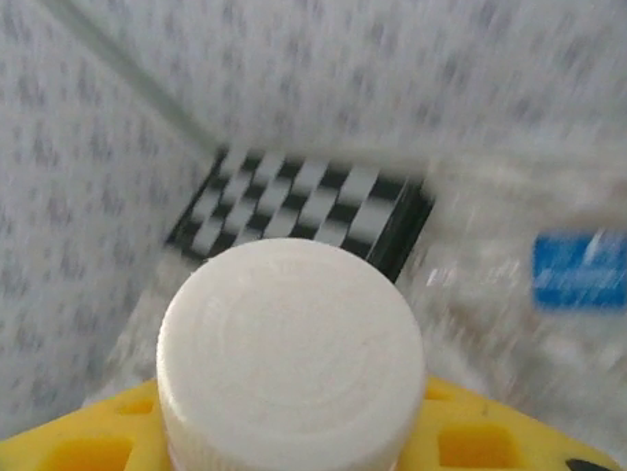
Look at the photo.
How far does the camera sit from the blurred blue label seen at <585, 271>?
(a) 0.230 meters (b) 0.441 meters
(b) 0.441 meters
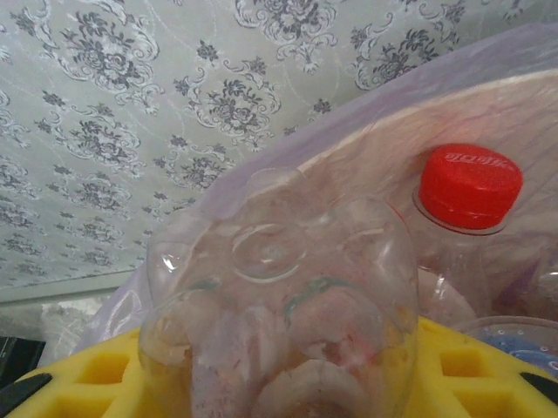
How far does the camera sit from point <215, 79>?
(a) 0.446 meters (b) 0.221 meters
(b) 0.221 meters
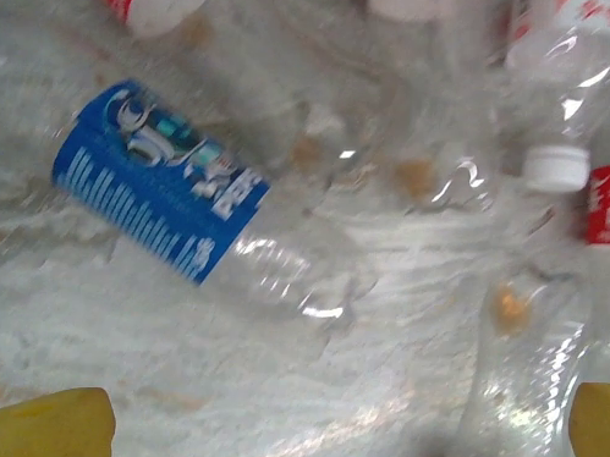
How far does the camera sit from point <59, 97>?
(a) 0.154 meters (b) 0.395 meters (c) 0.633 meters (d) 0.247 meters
(d) 0.247 meters
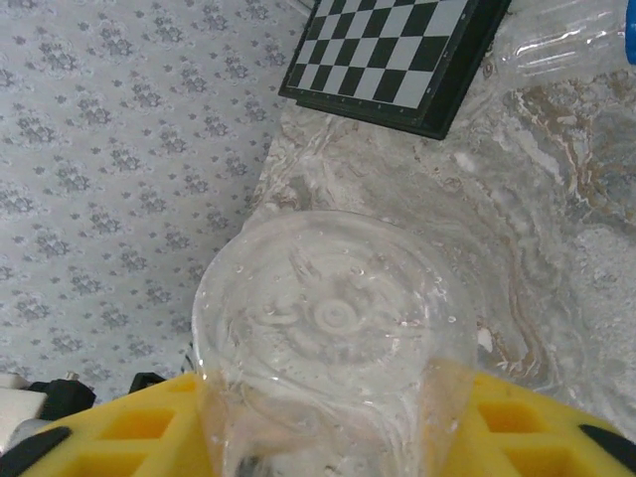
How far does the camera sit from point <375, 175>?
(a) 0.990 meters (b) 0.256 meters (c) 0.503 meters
(c) 0.503 meters
